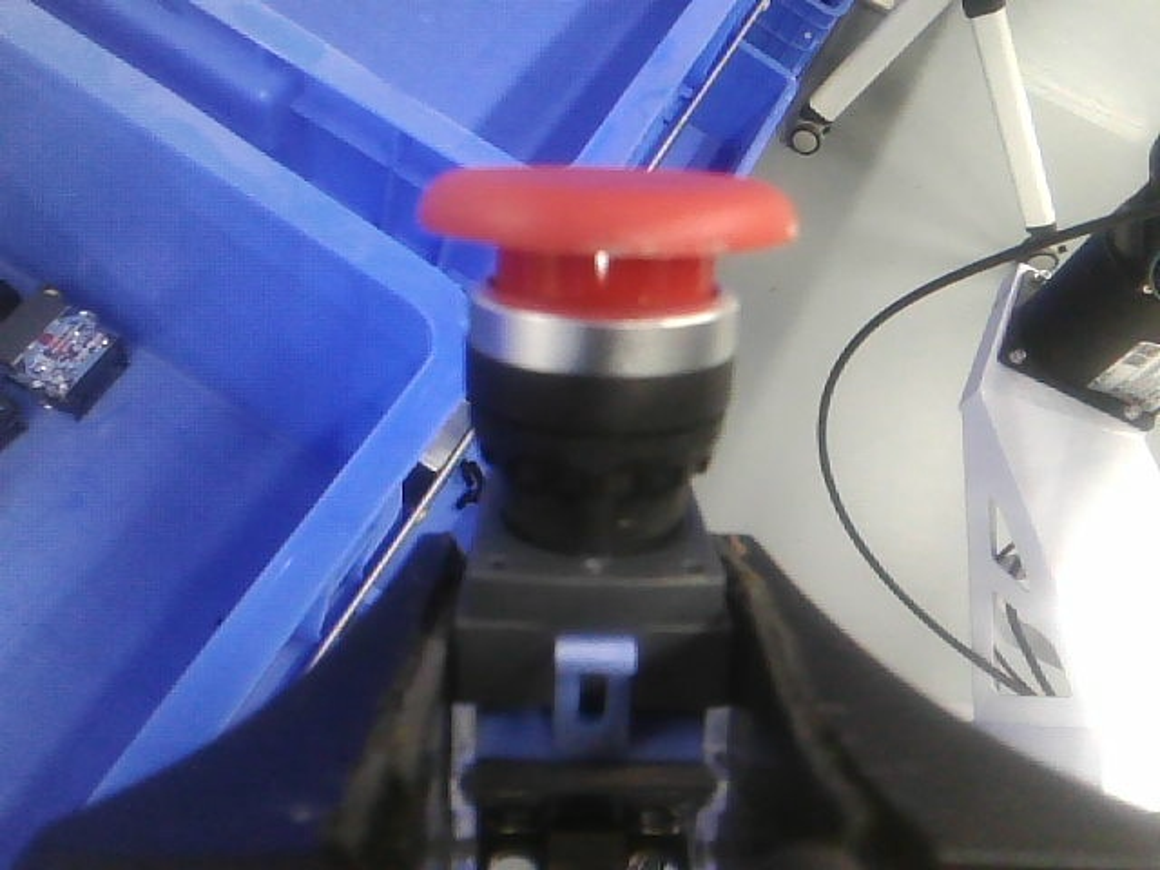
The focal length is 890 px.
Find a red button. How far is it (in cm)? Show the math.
Pixel: (599, 243)
Edge pixels: (605, 318), (610, 169)
Size in pixels = √((610 - 605)² + (318 - 169)²) = 149 px
Physical size ≈ 1.5 cm
Depth = focal length · physical size / size in pixels = 890 · 1.5 / 149 = 9.0 cm
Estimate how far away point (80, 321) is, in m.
0.365
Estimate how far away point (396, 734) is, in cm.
7.5
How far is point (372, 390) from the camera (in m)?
0.322
